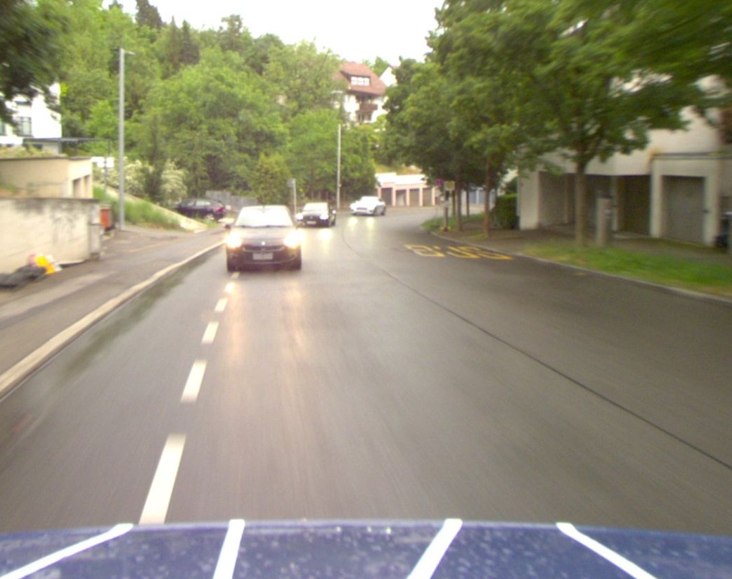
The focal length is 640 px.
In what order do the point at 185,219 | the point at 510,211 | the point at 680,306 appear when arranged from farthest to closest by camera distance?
the point at 510,211
the point at 185,219
the point at 680,306

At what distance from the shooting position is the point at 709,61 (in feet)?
37.9

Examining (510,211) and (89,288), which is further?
(510,211)

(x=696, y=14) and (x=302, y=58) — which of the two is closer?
(x=696, y=14)

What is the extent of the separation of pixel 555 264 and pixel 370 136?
55.4 m

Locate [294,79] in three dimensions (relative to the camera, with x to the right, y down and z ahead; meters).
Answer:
(-8.53, -23.96, 70.93)

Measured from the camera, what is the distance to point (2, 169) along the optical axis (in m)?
14.9

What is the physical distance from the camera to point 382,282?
1265 centimetres

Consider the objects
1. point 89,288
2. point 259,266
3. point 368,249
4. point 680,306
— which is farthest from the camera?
point 368,249

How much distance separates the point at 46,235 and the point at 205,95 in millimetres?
40873

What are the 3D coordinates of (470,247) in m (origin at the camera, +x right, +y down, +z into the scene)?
(3.36, -1.57, 23.71)

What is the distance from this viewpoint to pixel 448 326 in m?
8.54

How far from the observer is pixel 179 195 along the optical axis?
1626 inches

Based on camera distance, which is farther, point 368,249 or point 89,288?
point 368,249

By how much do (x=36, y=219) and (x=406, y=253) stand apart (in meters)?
11.2

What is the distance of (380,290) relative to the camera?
37.9ft

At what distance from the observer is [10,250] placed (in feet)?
34.1

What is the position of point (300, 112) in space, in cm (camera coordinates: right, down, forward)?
(-686, -1742, 6192)

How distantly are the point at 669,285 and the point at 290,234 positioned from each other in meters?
7.54

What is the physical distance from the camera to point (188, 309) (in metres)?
9.67

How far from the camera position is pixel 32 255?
11363 mm

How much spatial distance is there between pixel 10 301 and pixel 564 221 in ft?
88.3

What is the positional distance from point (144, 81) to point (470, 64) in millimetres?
59375
